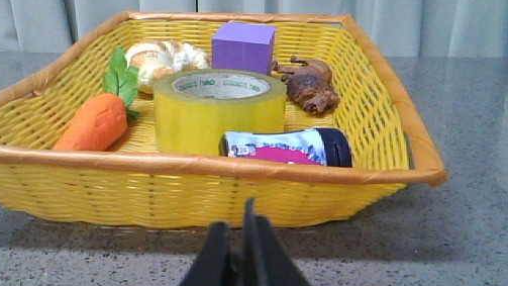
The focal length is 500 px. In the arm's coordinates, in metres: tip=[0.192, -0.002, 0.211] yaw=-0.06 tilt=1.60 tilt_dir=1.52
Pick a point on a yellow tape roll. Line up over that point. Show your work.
Yellow tape roll: pixel (218, 108)
Where the gripper would land: below the picture
Gap right in the picture ≈ -0.018 m
Gap up in the picture ≈ 0.245 m
Picture right, in the arm's axes = (cos(yaw), sin(yaw)) = (cos(-0.06), sin(-0.06)) = (0.998, -0.060)
Picture up, in the arm's axes = (-sin(yaw), cos(yaw)) = (0.060, 0.998)
Move = gap right × picture right + gap up × picture up = -0.018 × (0.998, -0.060) + 0.245 × (0.060, 0.998) = (-0.003, 0.246) m
Goal = tip + move = (0.192, -0.002) + (-0.003, 0.246) = (0.189, 0.244) m
Length of the move = √((-0.003)² + 0.246²) = 0.246 m
Lined up to begin with (within 0.02 m)? 0.246 ≥ 0.02, so no
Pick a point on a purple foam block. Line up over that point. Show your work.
Purple foam block: pixel (244, 45)
Where the gripper would land: below the picture
Gap right in the picture ≈ 0.004 m
Gap up in the picture ≈ 0.402 m
Picture right, in the arm's axes = (cos(yaw), sin(yaw)) = (cos(-0.06), sin(-0.06)) = (0.998, -0.060)
Picture up, in the arm's axes = (-sin(yaw), cos(yaw)) = (0.060, 0.998)
Move = gap right × picture right + gap up × picture up = 0.004 × (0.998, -0.060) + 0.402 × (0.060, 0.998) = (0.028, 0.401) m
Goal = tip + move = (0.192, -0.002) + (0.028, 0.401) = (0.220, 0.399) m
Length of the move = √(0.028² + 0.401²) = 0.402 m
Lined up to begin with (within 0.02 m)? 0.402 ≥ 0.02, so no
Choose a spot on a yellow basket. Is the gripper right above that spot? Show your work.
Yellow basket: pixel (164, 183)
Where the gripper would land: below the picture
Gap right in the picture ≈ -0.042 m
Gap up in the picture ≈ 0.139 m
Picture right, in the arm's axes = (cos(yaw), sin(yaw)) = (cos(-0.06), sin(-0.06)) = (0.998, -0.060)
Picture up, in the arm's axes = (-sin(yaw), cos(yaw)) = (0.060, 0.998)
Move = gap right × picture right + gap up × picture up = -0.042 × (0.998, -0.060) + 0.139 × (0.060, 0.998) = (-0.034, 0.141) m
Goal = tip + move = (0.192, -0.002) + (-0.034, 0.141) = (0.158, 0.139) m
Length of the move = √((-0.034)² + 0.141²) = 0.145 m
Lined up (within 0.02 m)? 0.145 ≥ 0.02, so no
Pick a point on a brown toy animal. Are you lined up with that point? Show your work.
Brown toy animal: pixel (310, 83)
Where the gripper would land: below the picture
Gap right in the picture ≈ 0.066 m
Gap up in the picture ≈ 0.367 m
Picture right, in the arm's axes = (cos(yaw), sin(yaw)) = (cos(-0.06), sin(-0.06)) = (0.998, -0.060)
Picture up, in the arm's axes = (-sin(yaw), cos(yaw)) = (0.060, 0.998)
Move = gap right × picture right + gap up × picture up = 0.066 × (0.998, -0.060) + 0.367 × (0.060, 0.998) = (0.088, 0.362) m
Goal = tip + move = (0.192, -0.002) + (0.088, 0.362) = (0.280, 0.360) m
Length of the move = √(0.088² + 0.362²) = 0.373 m
Lined up (within 0.02 m)? 0.373 ≥ 0.02, so no
